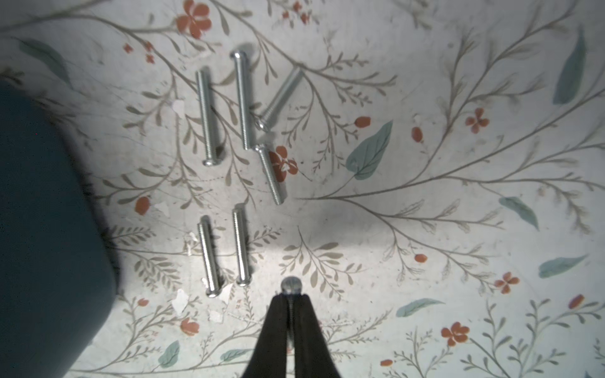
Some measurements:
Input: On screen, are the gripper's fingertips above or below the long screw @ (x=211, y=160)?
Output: below
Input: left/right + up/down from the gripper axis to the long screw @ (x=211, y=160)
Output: left: 44 millimetres / up: 49 millimetres
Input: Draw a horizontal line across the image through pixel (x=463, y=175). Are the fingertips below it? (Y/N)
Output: Y
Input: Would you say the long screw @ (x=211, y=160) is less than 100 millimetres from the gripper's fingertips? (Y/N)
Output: Y
